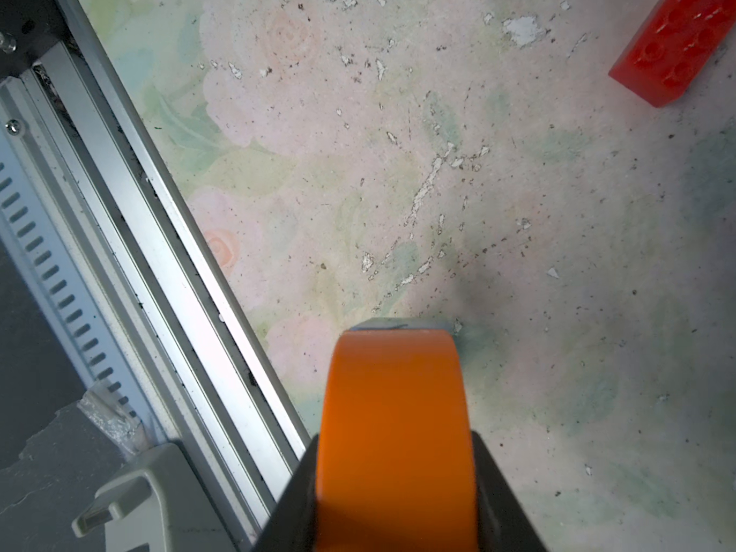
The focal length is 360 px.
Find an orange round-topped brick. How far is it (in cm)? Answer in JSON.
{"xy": [394, 483], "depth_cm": 7.0}
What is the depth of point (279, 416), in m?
0.24
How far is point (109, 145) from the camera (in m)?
0.24
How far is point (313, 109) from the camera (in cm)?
22.0
